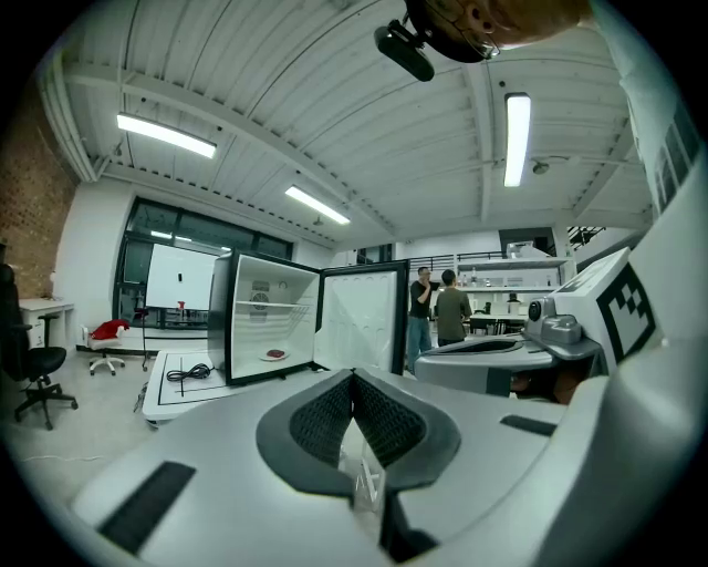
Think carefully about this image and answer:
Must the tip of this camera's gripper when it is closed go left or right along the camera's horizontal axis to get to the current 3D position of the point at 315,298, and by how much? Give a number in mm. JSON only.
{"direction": "left", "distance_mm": 183}

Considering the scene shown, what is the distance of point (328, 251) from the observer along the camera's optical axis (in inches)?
180.56

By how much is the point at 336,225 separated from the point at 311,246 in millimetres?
1013

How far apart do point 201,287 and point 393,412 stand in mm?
3159

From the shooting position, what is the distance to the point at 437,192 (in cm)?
230.4

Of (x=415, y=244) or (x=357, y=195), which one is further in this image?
(x=415, y=244)

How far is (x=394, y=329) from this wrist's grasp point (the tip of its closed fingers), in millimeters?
441

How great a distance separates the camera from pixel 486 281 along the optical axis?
7.457 ft

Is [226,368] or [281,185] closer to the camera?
[226,368]

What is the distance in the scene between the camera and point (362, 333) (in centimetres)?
60.5

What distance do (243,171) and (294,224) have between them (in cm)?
184.2

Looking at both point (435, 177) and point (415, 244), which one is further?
point (415, 244)

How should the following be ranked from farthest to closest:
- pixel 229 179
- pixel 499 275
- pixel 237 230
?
pixel 237 230 → pixel 499 275 → pixel 229 179

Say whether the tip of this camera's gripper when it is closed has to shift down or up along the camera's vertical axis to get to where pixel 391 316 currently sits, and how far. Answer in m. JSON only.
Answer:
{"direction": "down", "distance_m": 0.056}

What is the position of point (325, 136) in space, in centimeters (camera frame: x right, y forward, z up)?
(-30.1, 151.9, 163.7)

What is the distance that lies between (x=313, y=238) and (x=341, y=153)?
261.1cm

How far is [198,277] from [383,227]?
3.479m

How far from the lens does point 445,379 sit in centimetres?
10.3

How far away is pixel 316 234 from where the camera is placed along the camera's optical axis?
13.686 ft

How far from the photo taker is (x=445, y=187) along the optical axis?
216.4 cm

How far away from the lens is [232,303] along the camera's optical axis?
47.7 centimetres

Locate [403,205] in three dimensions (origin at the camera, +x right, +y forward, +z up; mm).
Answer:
(913, 2809, 1398)

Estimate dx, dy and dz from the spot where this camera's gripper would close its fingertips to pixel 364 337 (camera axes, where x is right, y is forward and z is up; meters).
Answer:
(0.035, 0.486, -0.146)

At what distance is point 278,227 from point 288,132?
232.1cm

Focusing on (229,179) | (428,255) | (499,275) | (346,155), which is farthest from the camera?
(428,255)

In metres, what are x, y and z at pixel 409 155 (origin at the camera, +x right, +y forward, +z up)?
(0.696, 1.700, 1.550)

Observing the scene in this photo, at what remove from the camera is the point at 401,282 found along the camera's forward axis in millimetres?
526
